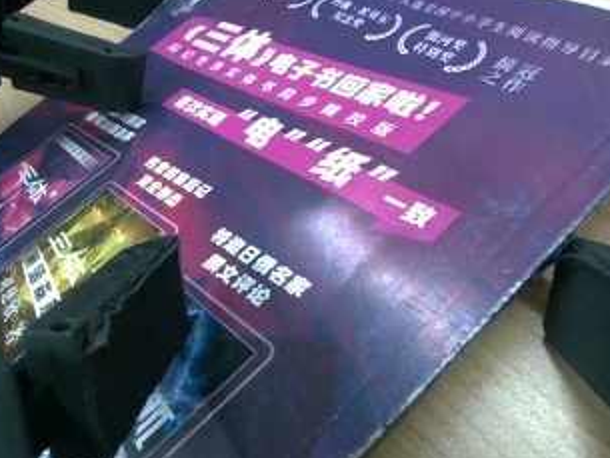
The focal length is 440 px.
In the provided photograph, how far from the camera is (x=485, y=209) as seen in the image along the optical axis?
3.13 inches

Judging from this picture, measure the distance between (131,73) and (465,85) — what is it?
0.107 m

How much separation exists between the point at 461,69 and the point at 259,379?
0.082 meters

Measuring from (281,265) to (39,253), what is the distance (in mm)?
88

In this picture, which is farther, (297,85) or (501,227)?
(297,85)

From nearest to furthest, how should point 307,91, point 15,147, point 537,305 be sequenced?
point 537,305
point 307,91
point 15,147

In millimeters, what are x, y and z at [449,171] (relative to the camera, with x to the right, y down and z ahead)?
(29, -12, 87)

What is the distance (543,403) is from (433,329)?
44 mm

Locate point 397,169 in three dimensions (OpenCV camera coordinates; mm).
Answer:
(20, -13, 91)

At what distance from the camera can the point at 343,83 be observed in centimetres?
11.7

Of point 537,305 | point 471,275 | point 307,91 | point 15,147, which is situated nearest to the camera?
point 471,275

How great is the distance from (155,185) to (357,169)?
0.067m

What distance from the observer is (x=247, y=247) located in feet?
0.305

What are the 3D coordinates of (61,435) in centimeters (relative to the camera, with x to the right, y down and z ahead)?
(-3.5, 3.0, 6.4)

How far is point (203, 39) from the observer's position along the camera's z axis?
0.550ft

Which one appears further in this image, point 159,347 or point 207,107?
point 207,107

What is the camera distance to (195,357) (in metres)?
0.083

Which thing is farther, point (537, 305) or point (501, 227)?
point (537, 305)

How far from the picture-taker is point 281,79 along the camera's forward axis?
0.459 feet

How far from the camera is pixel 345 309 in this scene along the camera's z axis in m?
0.078

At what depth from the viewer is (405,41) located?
11.7cm

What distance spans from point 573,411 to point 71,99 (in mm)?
170

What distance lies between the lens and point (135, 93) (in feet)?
0.499
